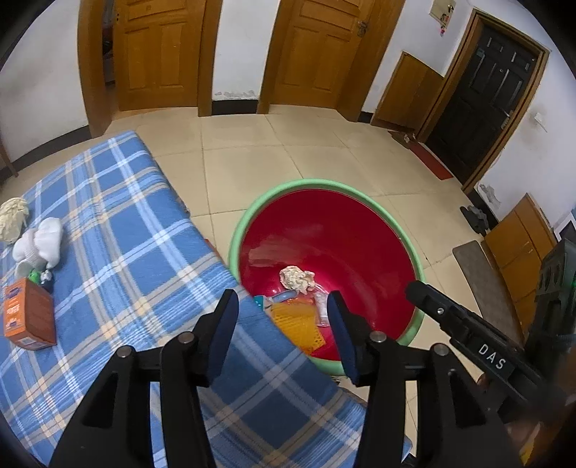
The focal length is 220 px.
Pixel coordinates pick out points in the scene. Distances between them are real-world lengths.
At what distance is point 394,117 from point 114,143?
244.9 centimetres

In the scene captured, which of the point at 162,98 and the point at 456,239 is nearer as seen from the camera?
the point at 456,239

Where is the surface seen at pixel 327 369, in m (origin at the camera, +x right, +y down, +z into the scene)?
(0.037, 0.117, 0.171)

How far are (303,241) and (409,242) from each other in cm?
18.6

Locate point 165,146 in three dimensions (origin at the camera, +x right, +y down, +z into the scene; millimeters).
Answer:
(-722, -552, 1110)

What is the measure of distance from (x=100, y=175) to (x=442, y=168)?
8.583 feet

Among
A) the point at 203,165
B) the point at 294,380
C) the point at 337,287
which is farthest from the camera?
the point at 203,165

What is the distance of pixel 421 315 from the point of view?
203 mm

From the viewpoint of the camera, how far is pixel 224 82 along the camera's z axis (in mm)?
1220

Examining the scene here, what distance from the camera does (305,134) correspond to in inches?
57.49

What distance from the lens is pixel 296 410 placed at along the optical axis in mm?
121

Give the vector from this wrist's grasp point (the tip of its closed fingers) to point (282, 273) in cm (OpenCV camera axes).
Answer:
(-0.7, 3.8, 32.0)

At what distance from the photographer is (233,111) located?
4.712 ft

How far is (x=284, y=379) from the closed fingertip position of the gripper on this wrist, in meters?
0.066

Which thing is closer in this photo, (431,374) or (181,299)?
(431,374)

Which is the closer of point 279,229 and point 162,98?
point 279,229

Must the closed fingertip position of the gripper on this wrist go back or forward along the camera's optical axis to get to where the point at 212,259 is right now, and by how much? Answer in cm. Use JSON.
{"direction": "forward", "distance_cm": 4.7}

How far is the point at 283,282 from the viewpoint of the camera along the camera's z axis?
0.455m

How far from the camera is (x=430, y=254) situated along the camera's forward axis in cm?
103.6

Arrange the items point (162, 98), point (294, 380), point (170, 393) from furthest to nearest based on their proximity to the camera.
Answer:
1. point (162, 98)
2. point (294, 380)
3. point (170, 393)

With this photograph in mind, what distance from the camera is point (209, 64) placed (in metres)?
1.065

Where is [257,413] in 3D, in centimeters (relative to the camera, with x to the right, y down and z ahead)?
(-1.9, 12.0, 11.6)

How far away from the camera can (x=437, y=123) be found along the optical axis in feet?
6.248

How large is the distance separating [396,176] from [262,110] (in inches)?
44.55

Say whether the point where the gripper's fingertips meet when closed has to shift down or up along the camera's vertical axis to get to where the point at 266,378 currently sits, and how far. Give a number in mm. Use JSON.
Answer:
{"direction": "down", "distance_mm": 63}

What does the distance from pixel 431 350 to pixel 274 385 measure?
111mm

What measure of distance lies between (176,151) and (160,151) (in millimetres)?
107
